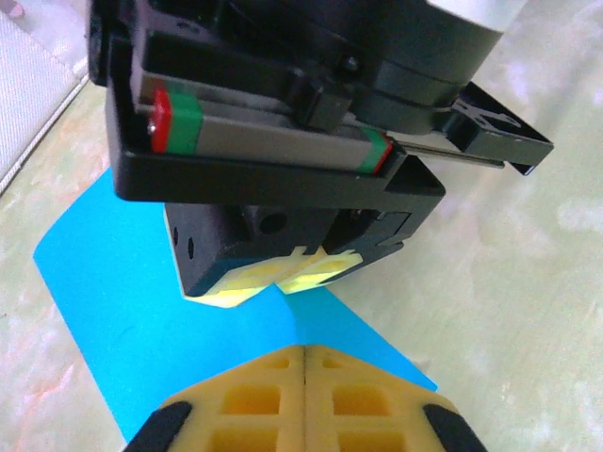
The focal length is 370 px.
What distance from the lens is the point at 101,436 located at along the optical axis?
15.4 centimetres

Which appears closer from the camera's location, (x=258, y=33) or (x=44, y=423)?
(x=258, y=33)

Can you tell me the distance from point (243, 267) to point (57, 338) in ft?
0.519

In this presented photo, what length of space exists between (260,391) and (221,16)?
6.6cm

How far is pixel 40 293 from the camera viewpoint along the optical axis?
0.673 ft

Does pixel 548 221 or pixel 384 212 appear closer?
pixel 384 212

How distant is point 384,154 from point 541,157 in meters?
0.051

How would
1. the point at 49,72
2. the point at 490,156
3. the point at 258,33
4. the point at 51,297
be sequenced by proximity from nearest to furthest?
1. the point at 258,33
2. the point at 490,156
3. the point at 51,297
4. the point at 49,72

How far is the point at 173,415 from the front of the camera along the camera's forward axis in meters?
0.060

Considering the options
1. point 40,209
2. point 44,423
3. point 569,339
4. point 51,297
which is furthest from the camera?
point 40,209

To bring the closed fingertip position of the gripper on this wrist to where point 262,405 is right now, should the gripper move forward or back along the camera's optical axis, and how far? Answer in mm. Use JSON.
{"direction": "back", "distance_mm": 23}

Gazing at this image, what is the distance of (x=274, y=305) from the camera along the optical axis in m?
0.143

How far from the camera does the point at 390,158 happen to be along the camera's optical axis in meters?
0.070

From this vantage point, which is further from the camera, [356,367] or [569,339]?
[569,339]

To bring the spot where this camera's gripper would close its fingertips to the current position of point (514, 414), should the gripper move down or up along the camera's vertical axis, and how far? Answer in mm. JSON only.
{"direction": "down", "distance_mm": 26}

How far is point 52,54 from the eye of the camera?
259 mm

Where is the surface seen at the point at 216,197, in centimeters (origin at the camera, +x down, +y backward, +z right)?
(-0.4, -5.6, -1.3)

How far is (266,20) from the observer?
6.0 cm

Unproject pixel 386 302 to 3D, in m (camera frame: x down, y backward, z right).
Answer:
(0.028, -0.135, 0.031)

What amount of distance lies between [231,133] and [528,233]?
117mm

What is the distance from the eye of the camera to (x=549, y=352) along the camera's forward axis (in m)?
0.111

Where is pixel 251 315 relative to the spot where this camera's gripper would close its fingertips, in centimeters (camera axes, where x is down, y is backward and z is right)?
(0.6, -5.0, -2.1)

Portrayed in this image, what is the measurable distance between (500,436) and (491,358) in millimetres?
22

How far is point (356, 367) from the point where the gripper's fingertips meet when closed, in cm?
2.1

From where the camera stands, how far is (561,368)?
10.9cm

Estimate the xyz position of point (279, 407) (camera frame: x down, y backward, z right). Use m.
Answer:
(0.033, -0.068, -0.004)
